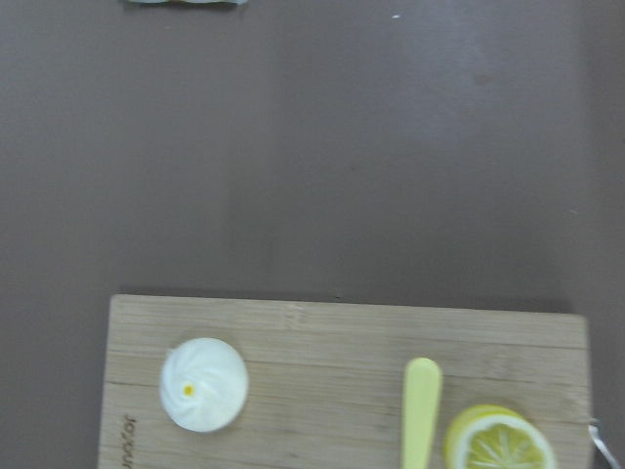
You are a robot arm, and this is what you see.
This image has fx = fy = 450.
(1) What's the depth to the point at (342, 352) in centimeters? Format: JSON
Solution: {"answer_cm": 30.5}
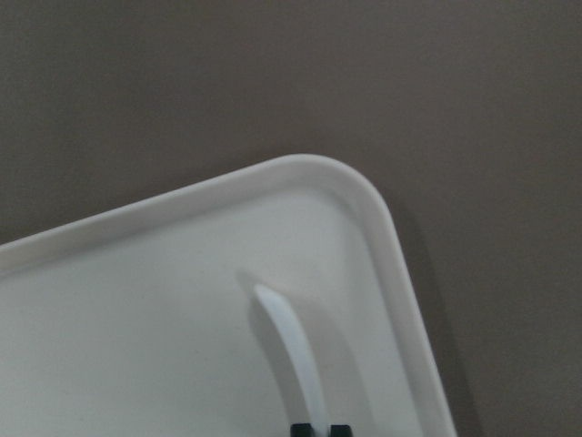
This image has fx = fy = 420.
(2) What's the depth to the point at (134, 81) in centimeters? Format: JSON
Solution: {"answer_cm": 17.6}
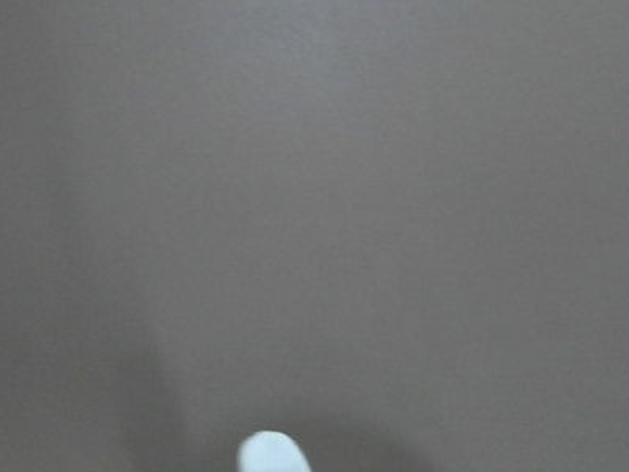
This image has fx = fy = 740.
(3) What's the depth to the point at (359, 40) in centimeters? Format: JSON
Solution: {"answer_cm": 28.3}
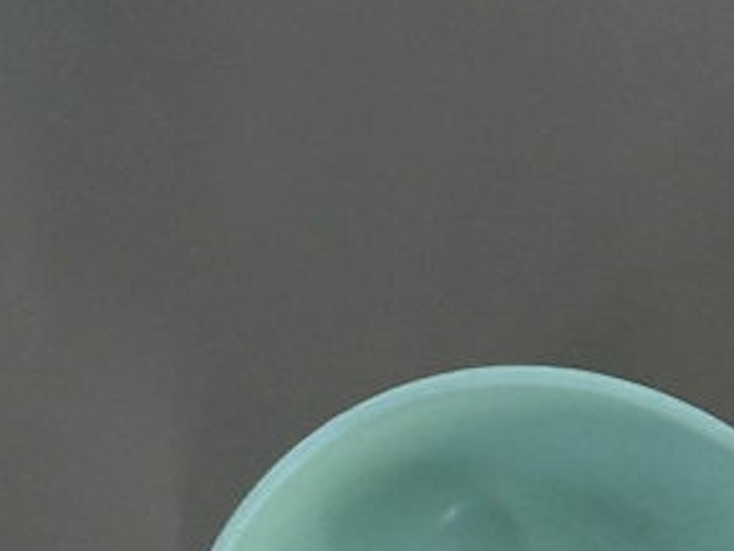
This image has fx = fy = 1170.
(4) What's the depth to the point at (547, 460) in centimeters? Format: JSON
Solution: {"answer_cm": 23.7}
